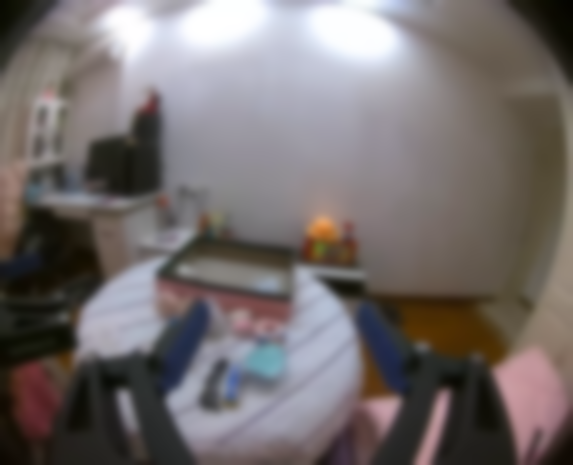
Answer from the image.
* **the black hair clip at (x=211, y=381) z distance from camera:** 24 centimetres
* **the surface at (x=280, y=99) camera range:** 127 centimetres
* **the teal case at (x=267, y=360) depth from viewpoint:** 28 centimetres
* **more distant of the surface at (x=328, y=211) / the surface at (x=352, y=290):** the surface at (x=328, y=211)
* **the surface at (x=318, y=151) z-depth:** 140 centimetres
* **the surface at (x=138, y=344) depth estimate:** 27 centimetres
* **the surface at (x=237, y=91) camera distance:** 125 centimetres
